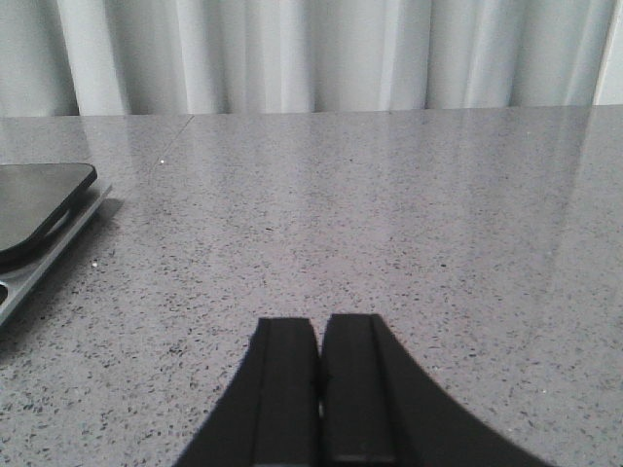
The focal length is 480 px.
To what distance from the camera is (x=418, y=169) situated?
18.27 inches

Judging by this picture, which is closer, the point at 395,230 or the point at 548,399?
the point at 548,399

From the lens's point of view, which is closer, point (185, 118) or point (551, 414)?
point (551, 414)

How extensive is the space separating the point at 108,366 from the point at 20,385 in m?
0.04

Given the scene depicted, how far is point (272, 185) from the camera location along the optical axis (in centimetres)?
43.4

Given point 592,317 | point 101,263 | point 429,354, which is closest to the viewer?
point 429,354

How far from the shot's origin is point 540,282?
0.951ft

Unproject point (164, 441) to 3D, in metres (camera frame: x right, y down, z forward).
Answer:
(-0.058, 0.088, 0.194)

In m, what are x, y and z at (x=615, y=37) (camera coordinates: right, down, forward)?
(0.410, -0.247, 0.644)

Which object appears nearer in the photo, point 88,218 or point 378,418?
point 378,418

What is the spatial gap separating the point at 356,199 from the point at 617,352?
216 mm

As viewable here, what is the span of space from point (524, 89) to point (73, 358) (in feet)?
2.20

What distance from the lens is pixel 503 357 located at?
0.766 ft

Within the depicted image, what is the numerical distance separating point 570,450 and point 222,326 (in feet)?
0.55

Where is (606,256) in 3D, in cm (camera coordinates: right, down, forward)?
(19.4, 2.2, 31.5)

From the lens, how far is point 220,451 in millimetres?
67

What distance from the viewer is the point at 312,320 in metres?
0.26

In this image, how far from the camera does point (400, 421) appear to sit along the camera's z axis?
0.07 metres

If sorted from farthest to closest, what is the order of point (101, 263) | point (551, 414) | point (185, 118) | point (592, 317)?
point (185, 118)
point (101, 263)
point (592, 317)
point (551, 414)

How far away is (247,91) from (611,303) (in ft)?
1.78

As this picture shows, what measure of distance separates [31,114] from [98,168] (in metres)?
0.29

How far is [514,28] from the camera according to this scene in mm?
643

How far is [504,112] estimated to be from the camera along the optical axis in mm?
655
